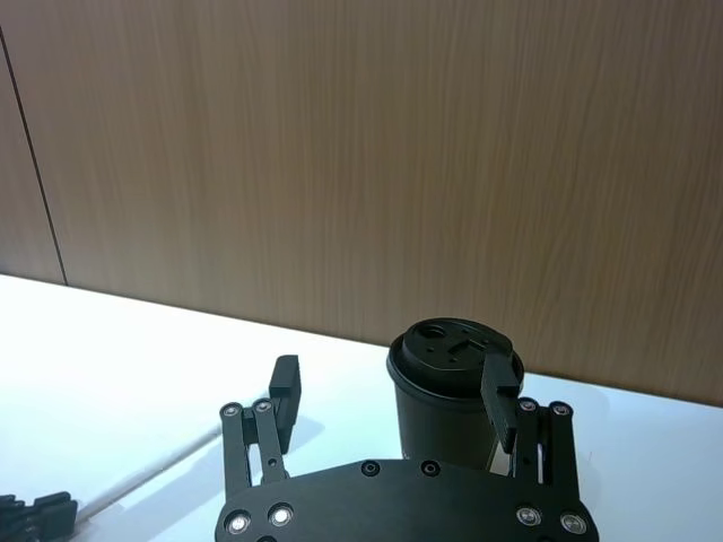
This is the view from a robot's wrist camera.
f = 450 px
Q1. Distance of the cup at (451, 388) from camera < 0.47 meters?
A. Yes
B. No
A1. A. Yes

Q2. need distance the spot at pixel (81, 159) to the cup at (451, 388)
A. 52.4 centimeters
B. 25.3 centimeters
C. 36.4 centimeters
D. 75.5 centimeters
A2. A. 52.4 centimeters

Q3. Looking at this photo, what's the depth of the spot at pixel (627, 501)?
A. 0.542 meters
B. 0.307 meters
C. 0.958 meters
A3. B. 0.307 meters

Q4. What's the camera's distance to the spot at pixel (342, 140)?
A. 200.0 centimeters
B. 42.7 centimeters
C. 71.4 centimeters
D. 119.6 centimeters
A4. B. 42.7 centimeters

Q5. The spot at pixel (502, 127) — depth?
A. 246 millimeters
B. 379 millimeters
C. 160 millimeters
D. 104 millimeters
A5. B. 379 millimeters

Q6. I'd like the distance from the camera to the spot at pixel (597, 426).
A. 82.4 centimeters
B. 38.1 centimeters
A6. B. 38.1 centimeters

